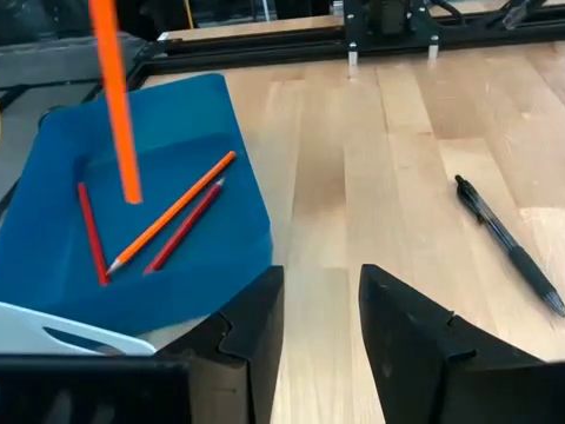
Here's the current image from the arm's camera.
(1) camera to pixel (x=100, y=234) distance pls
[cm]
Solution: Somewhere near 34.9 cm.
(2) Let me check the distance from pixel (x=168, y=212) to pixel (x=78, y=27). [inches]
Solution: Approximately 132.6 in.
